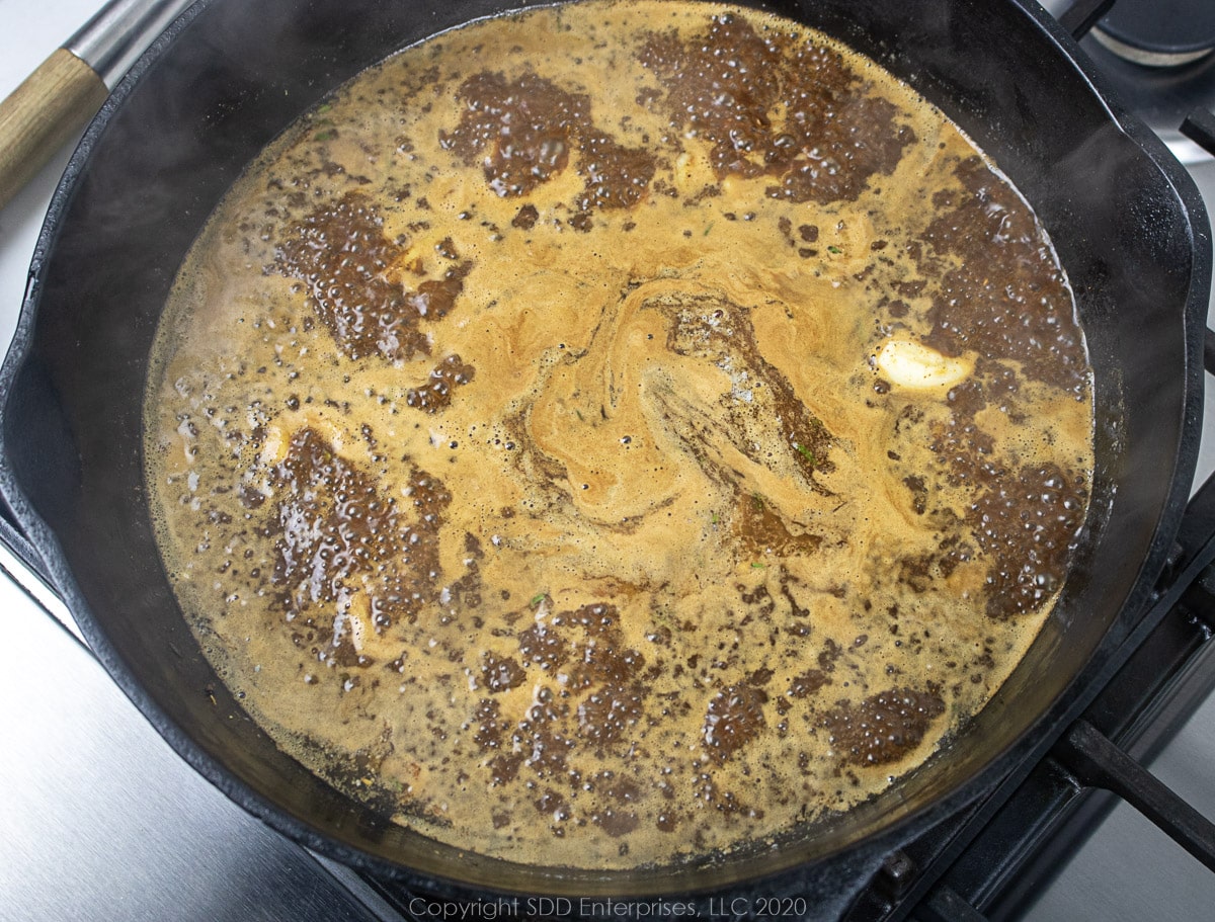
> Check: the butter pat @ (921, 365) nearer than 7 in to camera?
Nope
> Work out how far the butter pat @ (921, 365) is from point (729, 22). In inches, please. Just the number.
4.8
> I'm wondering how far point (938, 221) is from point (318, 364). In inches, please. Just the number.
7.1
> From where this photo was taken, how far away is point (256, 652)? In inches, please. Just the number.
13.6
